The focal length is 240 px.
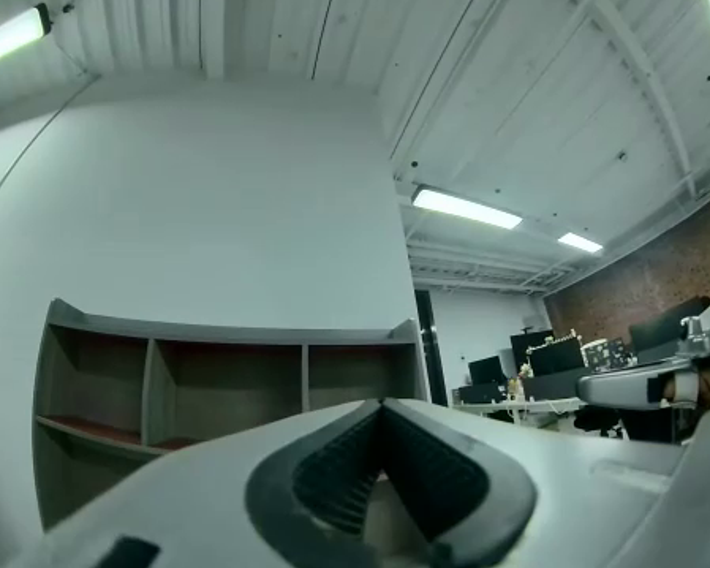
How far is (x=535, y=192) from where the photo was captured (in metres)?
2.122

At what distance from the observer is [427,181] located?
6.786 feet

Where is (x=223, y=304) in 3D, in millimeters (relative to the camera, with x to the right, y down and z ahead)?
(-335, 52, 570)

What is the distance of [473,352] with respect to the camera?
11.710ft

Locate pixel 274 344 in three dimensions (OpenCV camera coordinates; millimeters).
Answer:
(-158, 116, 447)

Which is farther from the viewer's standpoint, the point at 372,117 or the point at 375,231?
the point at 372,117

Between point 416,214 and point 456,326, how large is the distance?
2.220 meters

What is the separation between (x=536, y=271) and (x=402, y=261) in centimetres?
412.8

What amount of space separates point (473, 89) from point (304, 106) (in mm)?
1179

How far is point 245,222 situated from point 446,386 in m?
3.520

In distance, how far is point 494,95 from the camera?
128.0 cm

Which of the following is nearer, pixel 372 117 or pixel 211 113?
pixel 211 113

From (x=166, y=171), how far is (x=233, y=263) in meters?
0.476

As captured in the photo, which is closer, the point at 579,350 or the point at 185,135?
the point at 185,135

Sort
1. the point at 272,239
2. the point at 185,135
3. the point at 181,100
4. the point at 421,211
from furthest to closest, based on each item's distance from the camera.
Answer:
1. the point at 421,211
2. the point at 181,100
3. the point at 185,135
4. the point at 272,239

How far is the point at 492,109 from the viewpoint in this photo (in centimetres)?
138.2

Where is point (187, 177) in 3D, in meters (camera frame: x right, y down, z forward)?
(-0.577, -0.361, 0.694)

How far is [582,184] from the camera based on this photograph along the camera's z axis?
6.314ft

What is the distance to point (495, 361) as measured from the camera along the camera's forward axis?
2.603m

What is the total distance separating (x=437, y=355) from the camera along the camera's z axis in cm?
347.3

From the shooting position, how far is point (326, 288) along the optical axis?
26.29 inches

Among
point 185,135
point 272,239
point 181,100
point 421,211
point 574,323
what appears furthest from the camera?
point 574,323

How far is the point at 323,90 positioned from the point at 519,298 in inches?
195.48
